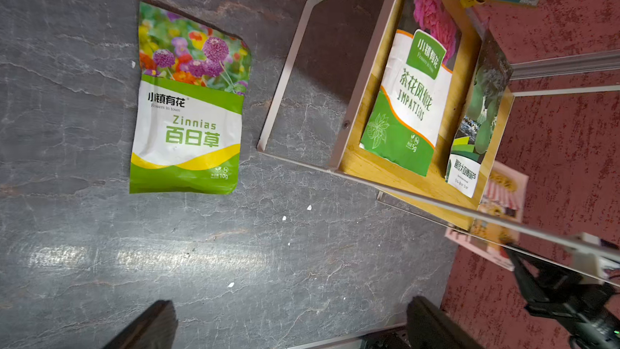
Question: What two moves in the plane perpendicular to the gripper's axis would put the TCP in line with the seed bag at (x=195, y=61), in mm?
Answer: Shift 104 millimeters left and 69 millimeters up.

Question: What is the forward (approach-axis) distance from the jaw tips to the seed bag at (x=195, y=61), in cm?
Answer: 22.8 centimeters from the fingertips.

